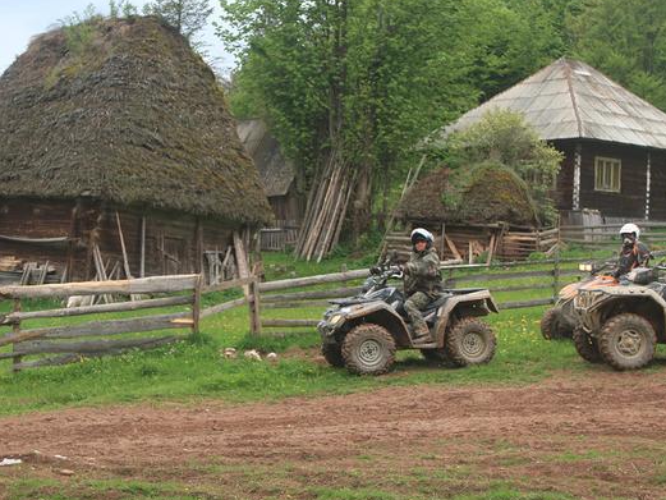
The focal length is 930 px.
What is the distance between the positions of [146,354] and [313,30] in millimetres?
21810

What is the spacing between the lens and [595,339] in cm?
1216

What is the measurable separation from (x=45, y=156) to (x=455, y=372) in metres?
14.4

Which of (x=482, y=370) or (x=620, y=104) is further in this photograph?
(x=620, y=104)

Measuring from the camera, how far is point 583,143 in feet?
108

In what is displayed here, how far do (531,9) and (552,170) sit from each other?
1023 inches

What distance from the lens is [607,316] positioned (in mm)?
12117

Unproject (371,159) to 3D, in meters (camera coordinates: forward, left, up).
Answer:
(33.69, -1.39, 3.29)

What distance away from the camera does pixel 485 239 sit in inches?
1093

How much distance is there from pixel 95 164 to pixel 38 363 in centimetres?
1023

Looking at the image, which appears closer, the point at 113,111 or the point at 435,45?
the point at 113,111

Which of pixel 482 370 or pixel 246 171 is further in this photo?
pixel 246 171

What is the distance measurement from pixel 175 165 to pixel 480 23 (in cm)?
1847

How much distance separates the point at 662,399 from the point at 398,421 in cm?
296

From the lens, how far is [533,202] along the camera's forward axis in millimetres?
27711

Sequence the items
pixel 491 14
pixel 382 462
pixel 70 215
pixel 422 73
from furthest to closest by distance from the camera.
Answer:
pixel 491 14, pixel 422 73, pixel 70 215, pixel 382 462

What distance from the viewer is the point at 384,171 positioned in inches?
1378

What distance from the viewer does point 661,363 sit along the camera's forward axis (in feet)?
39.9

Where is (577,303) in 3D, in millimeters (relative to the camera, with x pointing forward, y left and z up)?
(12293, -3201, -704)

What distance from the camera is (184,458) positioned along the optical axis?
8.00 metres

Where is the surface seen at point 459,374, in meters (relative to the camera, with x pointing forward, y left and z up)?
(12.00, -1.62, -1.59)

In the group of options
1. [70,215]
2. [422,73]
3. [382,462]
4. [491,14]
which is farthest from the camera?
[491,14]

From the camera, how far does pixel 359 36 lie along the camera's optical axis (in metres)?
31.7
